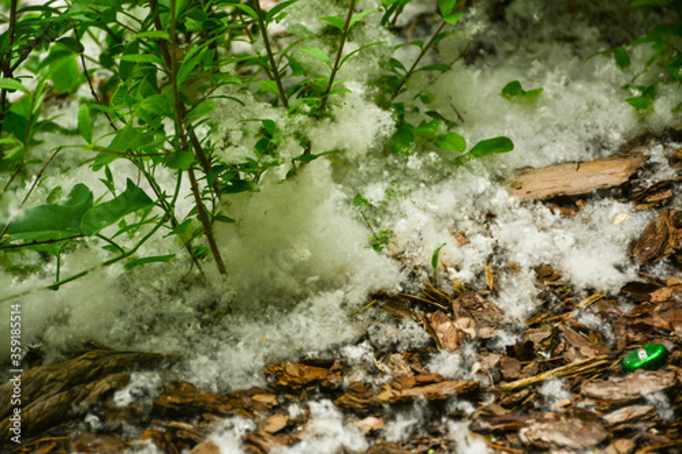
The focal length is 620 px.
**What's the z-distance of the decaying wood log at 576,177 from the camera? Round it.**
47 cm

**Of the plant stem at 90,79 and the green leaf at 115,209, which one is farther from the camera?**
The plant stem

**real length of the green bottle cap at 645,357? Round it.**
3 cm

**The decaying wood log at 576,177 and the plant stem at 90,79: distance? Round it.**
36 cm

